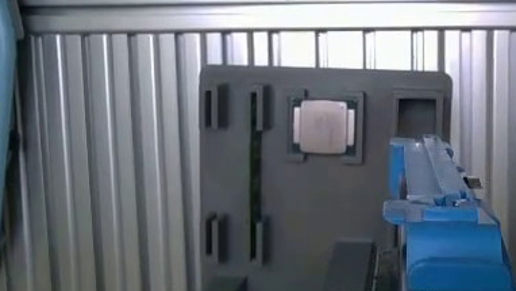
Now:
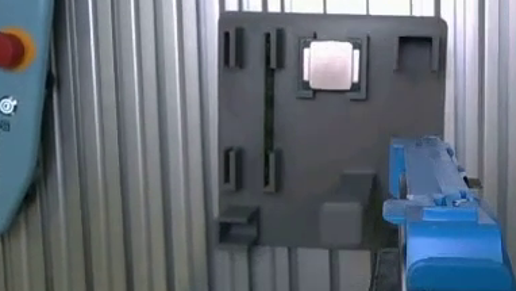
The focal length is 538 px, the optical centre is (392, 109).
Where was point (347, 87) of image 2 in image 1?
[342, 150]
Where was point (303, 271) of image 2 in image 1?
out of view
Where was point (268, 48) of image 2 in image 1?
[254, 107]
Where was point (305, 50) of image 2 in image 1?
[296, 110]
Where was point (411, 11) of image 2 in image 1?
[412, 65]
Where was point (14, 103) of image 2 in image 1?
out of view
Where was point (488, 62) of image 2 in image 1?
[497, 121]
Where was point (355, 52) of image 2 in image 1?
[350, 112]
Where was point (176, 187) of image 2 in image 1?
[155, 256]
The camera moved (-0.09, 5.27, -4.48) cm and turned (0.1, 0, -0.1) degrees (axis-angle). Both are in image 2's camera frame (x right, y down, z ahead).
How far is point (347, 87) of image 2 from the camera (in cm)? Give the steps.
Same point in image 1: (342, 150)
Lens distortion: small
Without the rotation = (342, 150) rotated by (-0.1, 0, 0.1) degrees = (342, 151)
Shift in y = 151 - 87 = 64 px
Pixels from centre = 151 - 109 = 42 px
Depth = (focal length · move down - pixels from centre · move ahead) / shift = (538 · 5.27 - 42 · (-4.48)) / 64 = (2835.26 - (-188.16)) / 64 = 3023.42 / 64 = 47.2 cm
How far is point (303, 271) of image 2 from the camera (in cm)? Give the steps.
Same point in image 1: out of view, so can't triangulate
Depth by eye ≈ 50.2 cm
